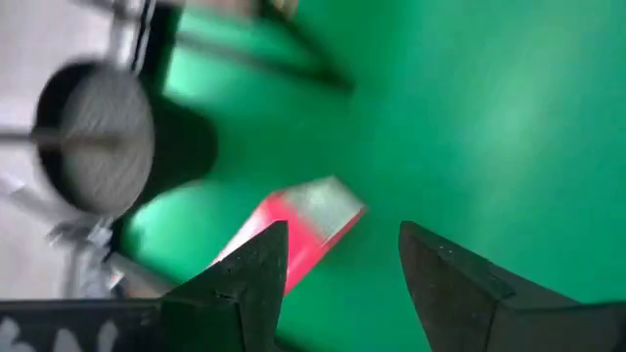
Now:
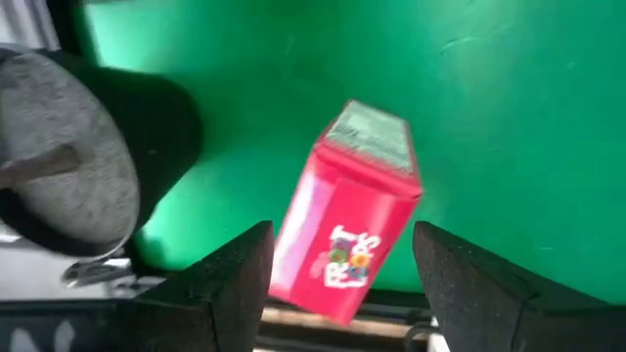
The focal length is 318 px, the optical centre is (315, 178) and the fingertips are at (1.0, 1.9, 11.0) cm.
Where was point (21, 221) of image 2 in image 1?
[57, 173]
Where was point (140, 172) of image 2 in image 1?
[154, 170]
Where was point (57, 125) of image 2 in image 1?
[114, 117]
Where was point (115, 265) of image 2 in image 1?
[98, 235]
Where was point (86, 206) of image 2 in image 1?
[105, 180]
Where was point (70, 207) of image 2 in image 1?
[94, 177]
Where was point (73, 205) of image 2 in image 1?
[96, 176]
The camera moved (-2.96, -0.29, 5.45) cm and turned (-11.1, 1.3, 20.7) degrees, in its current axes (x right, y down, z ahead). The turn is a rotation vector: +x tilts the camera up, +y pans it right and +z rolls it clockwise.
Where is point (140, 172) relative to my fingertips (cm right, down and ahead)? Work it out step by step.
Same point in image 1: (154, 170)
Lens distortion: small
Corrected for the turn = (154, 170) rotated by (11.1, -1.3, -20.7) degrees = (141, 169)
Parallax in y = 169 - 172 = -3 px, too small to triangulate
Depth: about 17.1 cm
Right of the camera = (x - centre x) * depth / focal length = (140 - 315) * 17.1 / 318 = -9.4 cm
Down from the camera = (y - centre y) * depth / focal length = (172 - 178) * 17.1 / 318 = -0.3 cm
From the fingertips = (right, down, depth) - fingertips = (-9.4, -0.3, 17.1) - (1.0, 1.9, 11.0) = (-10.4, -2.2, 6.1) cm
Is that point where the fingertips would close? no
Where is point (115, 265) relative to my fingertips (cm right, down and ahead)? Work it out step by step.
Same point in image 1: (98, 235)
Lens distortion: small, but the parallax is too slight for a reliable depth
Depth: about 28.7 cm
Right of the camera: about -18.3 cm
Down from the camera: about 7.9 cm
From the fingertips = (right, down, depth) - fingertips = (-18.3, 7.9, 28.7) - (1.0, 1.9, 11.0) = (-19.3, 6.0, 17.7) cm
Is that point where the fingertips would close? no
